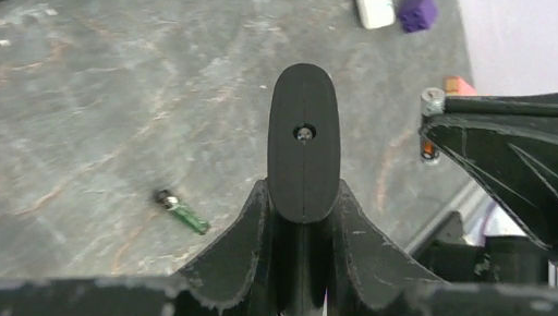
| depth of the spot at pixel (158, 146) | 313 mm |
| viewer distance to the spot at pixel (439, 125) | 198 mm |
| true distance the spot at pixel (226, 286) to the spot at pixel (481, 150) | 158 mm |
